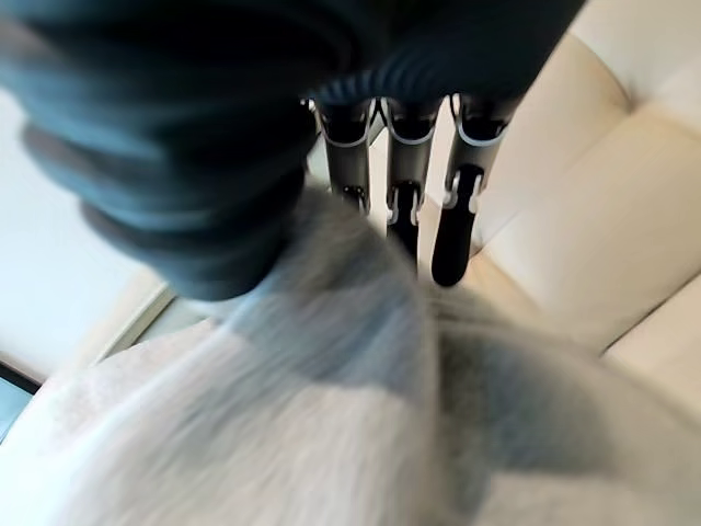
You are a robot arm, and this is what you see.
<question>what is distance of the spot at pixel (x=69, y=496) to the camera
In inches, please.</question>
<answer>I'd estimate 3.4 inches.</answer>
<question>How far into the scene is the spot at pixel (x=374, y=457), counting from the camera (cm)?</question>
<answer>The camera is 6.9 centimetres from the spot at pixel (x=374, y=457).</answer>
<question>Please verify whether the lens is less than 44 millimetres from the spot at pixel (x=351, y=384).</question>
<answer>no</answer>
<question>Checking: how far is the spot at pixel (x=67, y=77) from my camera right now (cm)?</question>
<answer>I'd estimate 4.5 centimetres.</answer>
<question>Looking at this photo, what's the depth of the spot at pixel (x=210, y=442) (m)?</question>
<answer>Around 0.072 metres.</answer>
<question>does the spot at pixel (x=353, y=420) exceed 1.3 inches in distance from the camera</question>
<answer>yes</answer>
